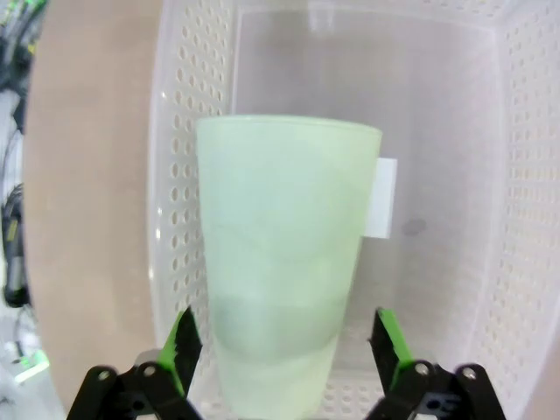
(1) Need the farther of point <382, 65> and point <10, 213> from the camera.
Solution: point <10, 213>
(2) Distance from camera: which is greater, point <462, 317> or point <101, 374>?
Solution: point <462, 317>
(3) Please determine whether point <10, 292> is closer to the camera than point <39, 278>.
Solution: no
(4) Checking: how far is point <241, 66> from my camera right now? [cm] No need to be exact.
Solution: 20 centimetres
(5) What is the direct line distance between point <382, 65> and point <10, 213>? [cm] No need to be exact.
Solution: 57 centimetres
